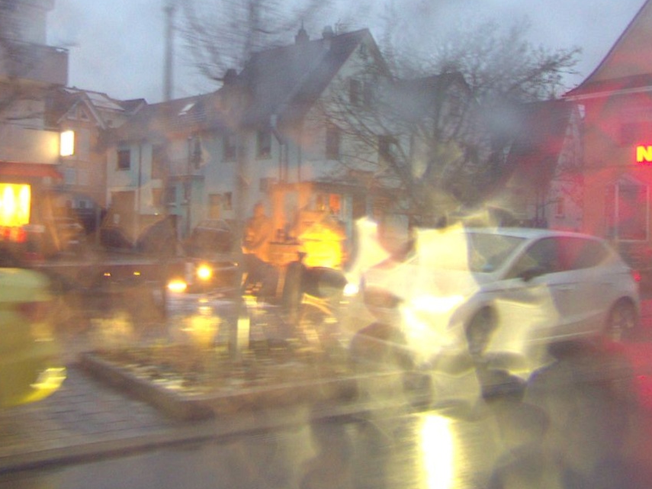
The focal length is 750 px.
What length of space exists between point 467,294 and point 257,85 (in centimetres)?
308

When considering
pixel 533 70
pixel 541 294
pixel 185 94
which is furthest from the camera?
pixel 533 70

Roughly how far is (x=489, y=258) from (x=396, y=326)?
4.19 feet

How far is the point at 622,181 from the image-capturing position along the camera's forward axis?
114ft

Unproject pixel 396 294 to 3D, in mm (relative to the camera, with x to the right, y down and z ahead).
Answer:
(723, 506, 8312)

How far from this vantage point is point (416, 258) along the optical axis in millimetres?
8953

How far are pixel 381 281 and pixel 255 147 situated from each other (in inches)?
1177

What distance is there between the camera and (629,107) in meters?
35.0

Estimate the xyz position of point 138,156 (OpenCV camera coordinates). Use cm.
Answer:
(-1169, -527, 4563)

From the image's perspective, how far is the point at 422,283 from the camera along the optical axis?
8.34 metres

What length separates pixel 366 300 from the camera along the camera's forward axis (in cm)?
853

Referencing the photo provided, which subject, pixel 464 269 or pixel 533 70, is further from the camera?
pixel 533 70

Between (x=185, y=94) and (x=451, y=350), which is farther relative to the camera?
(x=451, y=350)

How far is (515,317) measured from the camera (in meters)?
8.80

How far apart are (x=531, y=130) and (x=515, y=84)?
42.4 inches

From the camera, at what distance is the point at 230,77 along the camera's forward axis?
22.2 ft

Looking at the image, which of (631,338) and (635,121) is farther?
(635,121)

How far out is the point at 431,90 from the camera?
17410mm

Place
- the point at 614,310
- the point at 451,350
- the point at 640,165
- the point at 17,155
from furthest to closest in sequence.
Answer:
the point at 640,165 → the point at 17,155 → the point at 614,310 → the point at 451,350

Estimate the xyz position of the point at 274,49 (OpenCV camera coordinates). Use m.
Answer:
(-0.47, -1.68, 6.66)

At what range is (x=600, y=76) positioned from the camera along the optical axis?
3556 cm

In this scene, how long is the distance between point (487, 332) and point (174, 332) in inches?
135

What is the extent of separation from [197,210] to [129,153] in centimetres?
879
